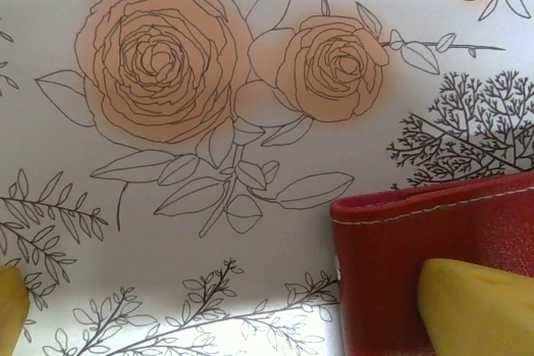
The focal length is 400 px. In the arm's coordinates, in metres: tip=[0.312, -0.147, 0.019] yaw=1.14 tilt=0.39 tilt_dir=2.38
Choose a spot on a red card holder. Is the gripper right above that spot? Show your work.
Red card holder: at (478, 220)
Where the gripper would land: (215, 269)
Error right in the picture: about 0.060 m
Error up in the picture: about 0.012 m
Picture right, in the arm's axes = (cos(yaw), sin(yaw)) = (cos(1.14), sin(1.14)) = (0.418, 0.909)
Picture up, in the arm's axes = (-sin(yaw), cos(yaw)) = (-0.909, 0.418)
Move = error right * picture right + error up * picture up = 0.060 * (0.418, 0.909) + 0.012 * (-0.909, 0.418) = (0.014, 0.060) m
Target = tip + move = (0.312, -0.147) + (0.014, 0.060) = (0.326, -0.087) m
Length of the move = sqrt(0.014^2 + 0.060^2) = 0.062 m
Lined up (within 0.02 m)? 0.062 >= 0.02, so no
